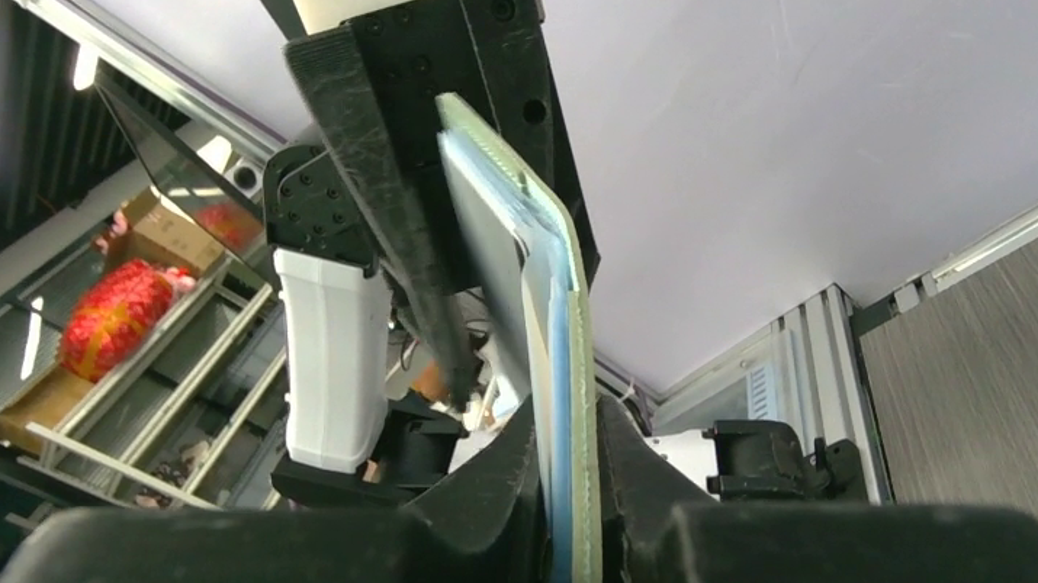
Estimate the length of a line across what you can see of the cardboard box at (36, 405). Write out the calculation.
Real size ≈ 21.8 cm
Endpoints: (21, 393), (58, 422)
Apparent size = sqrt((58 - 21)^2 + (422 - 393)^2) = 47 px
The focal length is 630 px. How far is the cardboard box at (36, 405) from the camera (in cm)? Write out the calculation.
Distance from the camera = focal length * real size / apparent size = 630 * 21.8 / 47 = 292.2 cm
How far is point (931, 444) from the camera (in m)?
0.49
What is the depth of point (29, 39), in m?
2.70
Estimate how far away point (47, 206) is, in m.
3.55
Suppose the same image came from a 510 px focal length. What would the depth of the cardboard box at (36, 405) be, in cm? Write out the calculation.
Distance from the camera = focal length * real size / apparent size = 510 * 21.8 / 47 = 236.6 cm
